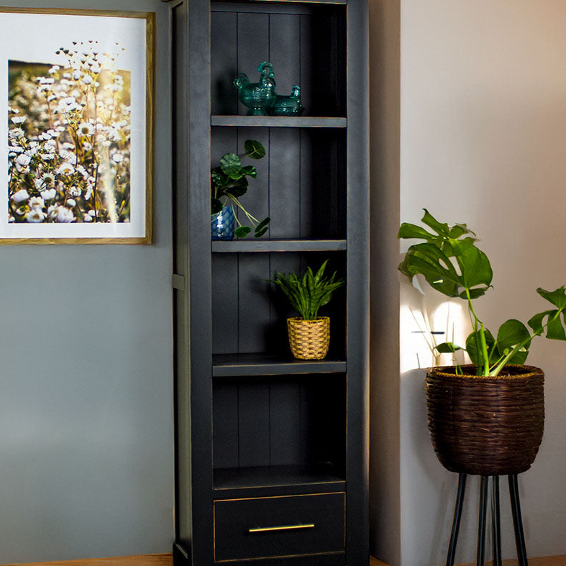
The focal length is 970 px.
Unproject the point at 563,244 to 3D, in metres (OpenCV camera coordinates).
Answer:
(1.07, -0.15, 3.69)

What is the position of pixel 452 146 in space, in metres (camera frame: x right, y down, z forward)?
(0.62, -0.50, 3.55)

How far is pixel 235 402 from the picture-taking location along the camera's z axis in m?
3.58

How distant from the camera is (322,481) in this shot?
3.35 meters

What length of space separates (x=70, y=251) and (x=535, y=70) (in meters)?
1.85

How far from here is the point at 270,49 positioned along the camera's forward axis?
3.57 m

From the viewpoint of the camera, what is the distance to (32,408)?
3.56m

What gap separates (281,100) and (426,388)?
1.12 meters

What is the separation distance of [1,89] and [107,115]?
1.25ft

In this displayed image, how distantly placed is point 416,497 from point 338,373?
0.54 meters

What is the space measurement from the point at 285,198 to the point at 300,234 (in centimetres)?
15

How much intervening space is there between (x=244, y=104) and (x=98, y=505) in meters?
1.58

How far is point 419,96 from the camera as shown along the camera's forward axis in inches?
138

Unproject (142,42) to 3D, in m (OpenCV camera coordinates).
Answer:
(-0.52, -0.88, 3.59)

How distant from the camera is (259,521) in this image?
130 inches

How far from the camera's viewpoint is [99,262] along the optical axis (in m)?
3.61

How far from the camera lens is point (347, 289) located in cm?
335

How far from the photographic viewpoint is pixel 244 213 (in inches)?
140
